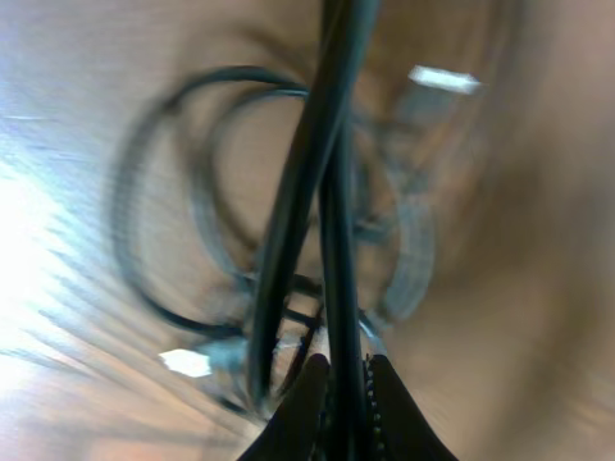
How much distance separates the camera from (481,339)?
285 mm

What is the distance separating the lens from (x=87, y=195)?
0.524ft

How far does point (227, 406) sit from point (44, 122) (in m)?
0.17

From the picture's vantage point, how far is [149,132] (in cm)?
15.6

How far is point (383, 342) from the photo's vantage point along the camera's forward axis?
0.825 feet

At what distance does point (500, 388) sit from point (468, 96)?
0.25 meters

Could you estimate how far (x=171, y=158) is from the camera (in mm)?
162

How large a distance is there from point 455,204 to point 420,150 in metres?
0.04

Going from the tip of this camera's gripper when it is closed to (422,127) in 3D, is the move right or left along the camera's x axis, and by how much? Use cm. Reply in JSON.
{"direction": "right", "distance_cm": 4.4}

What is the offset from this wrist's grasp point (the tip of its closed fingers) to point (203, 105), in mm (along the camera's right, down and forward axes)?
(-46, -80, 62)

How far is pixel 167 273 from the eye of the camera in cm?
18.5

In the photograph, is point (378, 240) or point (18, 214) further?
point (378, 240)

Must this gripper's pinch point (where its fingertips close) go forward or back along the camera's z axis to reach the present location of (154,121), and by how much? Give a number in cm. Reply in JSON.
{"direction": "forward", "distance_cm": 6.0}

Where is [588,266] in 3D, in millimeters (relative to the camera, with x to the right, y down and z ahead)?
(208, 27, 287)

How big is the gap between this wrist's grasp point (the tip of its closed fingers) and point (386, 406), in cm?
2.8

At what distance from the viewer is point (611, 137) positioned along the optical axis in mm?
231

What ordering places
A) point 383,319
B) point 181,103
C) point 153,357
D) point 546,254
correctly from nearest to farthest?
point 181,103, point 153,357, point 383,319, point 546,254

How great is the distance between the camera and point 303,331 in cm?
22.3

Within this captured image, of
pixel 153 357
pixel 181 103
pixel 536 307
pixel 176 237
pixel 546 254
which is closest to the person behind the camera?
pixel 181 103

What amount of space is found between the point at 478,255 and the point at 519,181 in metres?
0.05

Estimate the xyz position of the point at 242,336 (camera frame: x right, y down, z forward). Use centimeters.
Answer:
(-3.2, 5.4, 21.5)

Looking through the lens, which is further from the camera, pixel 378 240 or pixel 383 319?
pixel 383 319

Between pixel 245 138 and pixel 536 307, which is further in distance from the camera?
pixel 536 307

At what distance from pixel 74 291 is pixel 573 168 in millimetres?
265

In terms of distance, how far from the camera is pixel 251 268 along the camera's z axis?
7.74 inches

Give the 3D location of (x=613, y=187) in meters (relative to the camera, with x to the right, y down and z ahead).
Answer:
(0.201, -0.028, 0.253)

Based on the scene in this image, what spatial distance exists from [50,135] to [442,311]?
0.22m
